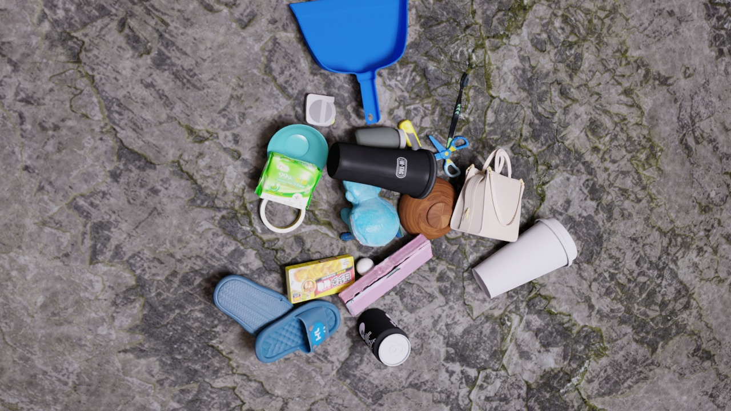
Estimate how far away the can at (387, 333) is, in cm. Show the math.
Edges: (360, 314), (405, 360)
Physical size across the line of sight ≈ 14.0 cm
Size in pixels = √((405 - 360)² + (360 - 314)²) = 64 px
Focal length ≈ 520 px
Distance from the camera = focal length × physical size / size in pixels = 520 × 14.0 / 64 = 113.8 cm
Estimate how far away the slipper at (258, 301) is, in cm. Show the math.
Edges: (222, 279), (274, 320)
Physical size across the line of sight ≈ 14.0 cm
Size in pixels = √((274 - 222)² + (320 - 279)²) = 66 px
Distance from the camera = focal length × physical size / size in pixels = 520 × 14.0 / 66 = 110.3 cm
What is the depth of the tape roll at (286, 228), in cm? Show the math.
Edges: (259, 208), (304, 219)
Physical size across the line of sight ≈ 9.7 cm
Size in pixels = √((304 - 259)² + (219 - 208)²) = 46 px
Distance from the camera = focal length × physical size / size in pixels = 520 × 9.7 / 46 = 109.7 cm
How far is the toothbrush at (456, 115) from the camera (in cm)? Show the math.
Edges: (466, 72), (447, 148)
Physical size across the line of sight ≈ 17.6 cm
Size in pixels = √((466 - 447)² + (148 - 72)²) = 78 px
Distance from the camera = focal length × physical size / size in pixels = 520 × 17.6 / 78 = 117.3 cm
